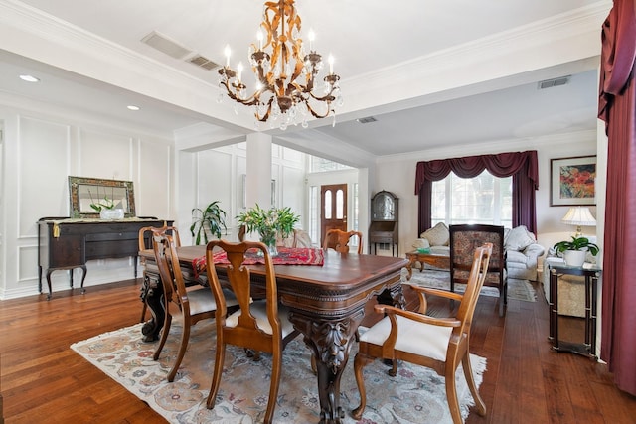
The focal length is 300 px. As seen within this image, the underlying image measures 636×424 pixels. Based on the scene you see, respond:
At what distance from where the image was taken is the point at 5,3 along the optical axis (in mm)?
2102

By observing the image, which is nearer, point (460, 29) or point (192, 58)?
point (460, 29)

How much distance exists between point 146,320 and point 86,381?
3.98 feet

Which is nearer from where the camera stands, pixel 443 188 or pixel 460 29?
pixel 460 29

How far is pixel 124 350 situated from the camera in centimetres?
241

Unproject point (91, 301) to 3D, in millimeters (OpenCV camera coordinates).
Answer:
(-2861, 1132, 3746)

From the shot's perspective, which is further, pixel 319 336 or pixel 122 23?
pixel 122 23

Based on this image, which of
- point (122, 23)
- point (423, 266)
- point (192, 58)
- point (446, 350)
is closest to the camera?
point (446, 350)

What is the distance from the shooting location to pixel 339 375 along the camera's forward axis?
4.99ft

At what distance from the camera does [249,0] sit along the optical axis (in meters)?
2.11

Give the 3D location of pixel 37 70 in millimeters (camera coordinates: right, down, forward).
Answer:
(-2328, -1179, 2455)

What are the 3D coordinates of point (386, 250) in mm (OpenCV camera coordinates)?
(1747, 995, 7598)

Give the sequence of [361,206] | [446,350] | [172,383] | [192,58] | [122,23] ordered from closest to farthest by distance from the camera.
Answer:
[446,350] < [172,383] < [122,23] < [192,58] < [361,206]

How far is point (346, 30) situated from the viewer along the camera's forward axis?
2.44m

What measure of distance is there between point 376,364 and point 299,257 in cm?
98

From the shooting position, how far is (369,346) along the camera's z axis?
5.42 ft

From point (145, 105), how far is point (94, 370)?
3.40 meters

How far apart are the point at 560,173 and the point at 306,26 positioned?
5.66m

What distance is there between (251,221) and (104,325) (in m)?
2.08

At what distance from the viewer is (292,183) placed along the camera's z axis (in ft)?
27.7

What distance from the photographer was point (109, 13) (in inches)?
88.4

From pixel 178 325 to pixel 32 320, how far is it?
1.53 m

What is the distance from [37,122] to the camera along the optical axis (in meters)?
4.05
